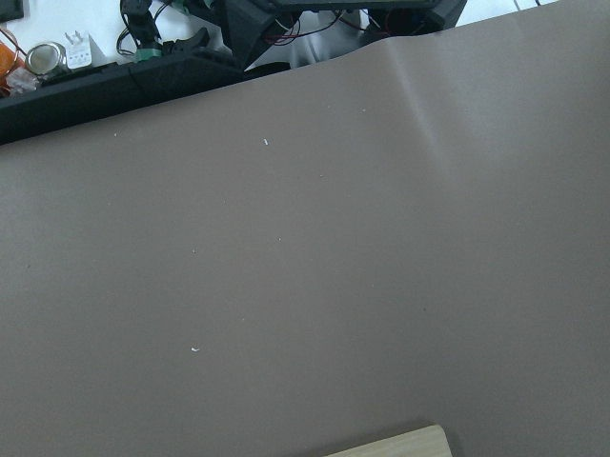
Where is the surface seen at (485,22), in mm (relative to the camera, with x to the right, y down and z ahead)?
(201, -234, 495)

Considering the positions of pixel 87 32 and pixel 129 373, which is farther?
pixel 87 32

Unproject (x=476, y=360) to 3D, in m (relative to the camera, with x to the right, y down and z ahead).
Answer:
(0.157, 0.119, 0.408)

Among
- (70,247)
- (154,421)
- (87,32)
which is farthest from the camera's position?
(87,32)

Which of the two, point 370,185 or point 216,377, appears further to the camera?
point 370,185

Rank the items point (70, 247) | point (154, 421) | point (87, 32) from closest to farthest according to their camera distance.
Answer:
point (154, 421) → point (70, 247) → point (87, 32)

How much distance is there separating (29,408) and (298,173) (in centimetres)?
33.7

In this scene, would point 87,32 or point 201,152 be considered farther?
point 87,32

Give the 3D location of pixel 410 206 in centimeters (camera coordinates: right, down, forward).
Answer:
(10.5, -2.5, 44.5)

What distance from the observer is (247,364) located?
41.2cm

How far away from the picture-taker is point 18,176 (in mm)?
463

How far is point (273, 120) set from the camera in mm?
472

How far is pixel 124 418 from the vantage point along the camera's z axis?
403mm

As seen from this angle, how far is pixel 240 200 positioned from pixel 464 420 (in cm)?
29.4

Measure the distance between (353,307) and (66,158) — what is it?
0.34m

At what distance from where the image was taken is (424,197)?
447 mm

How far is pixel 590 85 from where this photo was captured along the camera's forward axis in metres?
0.47

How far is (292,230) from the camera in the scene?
0.44 m

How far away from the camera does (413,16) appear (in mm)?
497

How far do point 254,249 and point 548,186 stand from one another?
30.2cm

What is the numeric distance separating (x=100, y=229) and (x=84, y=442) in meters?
0.20

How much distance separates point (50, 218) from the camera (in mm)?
451

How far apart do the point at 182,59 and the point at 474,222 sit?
0.33m
